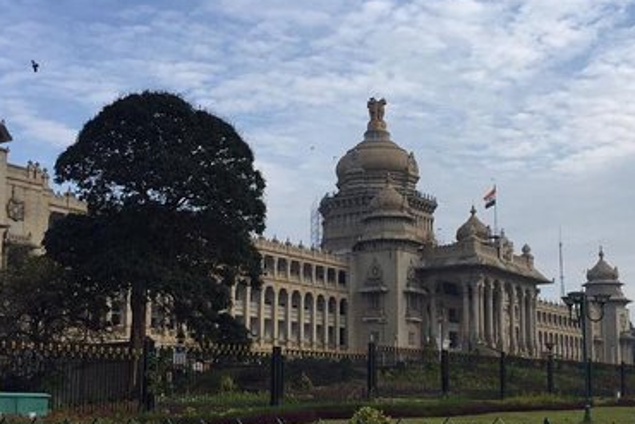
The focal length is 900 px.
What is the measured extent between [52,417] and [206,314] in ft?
60.1

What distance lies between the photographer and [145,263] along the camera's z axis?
3432 cm

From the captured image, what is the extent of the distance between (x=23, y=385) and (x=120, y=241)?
47.0 feet

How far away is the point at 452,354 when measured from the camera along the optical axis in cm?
3919

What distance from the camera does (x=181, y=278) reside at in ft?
114

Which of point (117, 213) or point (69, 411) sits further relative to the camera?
point (117, 213)

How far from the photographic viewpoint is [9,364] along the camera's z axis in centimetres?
2062

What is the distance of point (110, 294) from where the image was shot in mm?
36063

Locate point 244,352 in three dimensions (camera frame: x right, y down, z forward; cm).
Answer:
(-209, 406, 2605)

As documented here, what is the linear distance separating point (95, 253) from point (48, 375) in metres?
14.5

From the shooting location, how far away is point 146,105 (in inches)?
1479

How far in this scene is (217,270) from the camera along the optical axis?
1467 inches

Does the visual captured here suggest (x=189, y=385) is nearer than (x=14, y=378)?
No

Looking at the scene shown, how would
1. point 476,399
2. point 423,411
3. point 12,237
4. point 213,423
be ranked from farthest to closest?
point 12,237, point 476,399, point 423,411, point 213,423

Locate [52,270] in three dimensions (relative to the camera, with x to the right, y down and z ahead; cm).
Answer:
(-1068, 239, 3742)

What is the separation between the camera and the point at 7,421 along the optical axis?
15.7 m

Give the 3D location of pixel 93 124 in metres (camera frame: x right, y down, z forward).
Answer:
(-9.06, -3.53, 37.76)

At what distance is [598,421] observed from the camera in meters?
24.6

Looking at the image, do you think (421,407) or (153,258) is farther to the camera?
(153,258)

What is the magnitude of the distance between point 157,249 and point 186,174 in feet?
10.4

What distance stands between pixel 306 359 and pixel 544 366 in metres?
20.0

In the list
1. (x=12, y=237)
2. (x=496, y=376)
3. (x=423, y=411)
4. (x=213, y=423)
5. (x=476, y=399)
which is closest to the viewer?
(x=213, y=423)

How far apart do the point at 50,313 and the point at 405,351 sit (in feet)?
52.2
